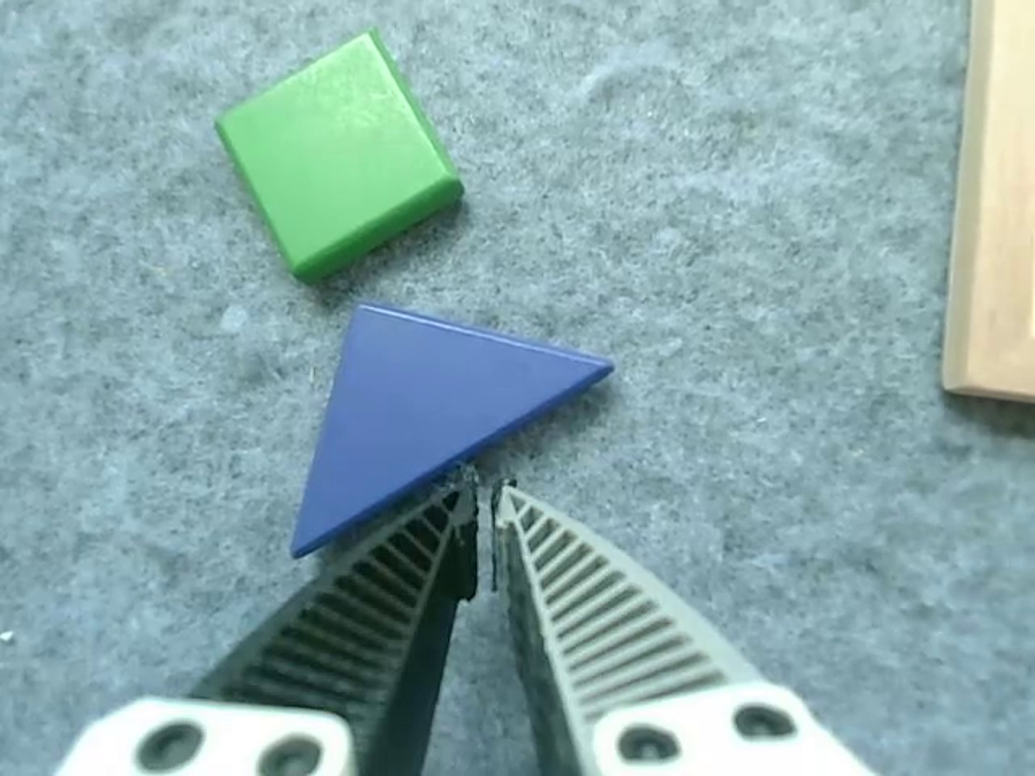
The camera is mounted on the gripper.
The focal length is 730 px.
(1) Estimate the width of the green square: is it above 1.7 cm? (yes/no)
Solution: Yes.
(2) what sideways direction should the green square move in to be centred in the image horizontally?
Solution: Right.
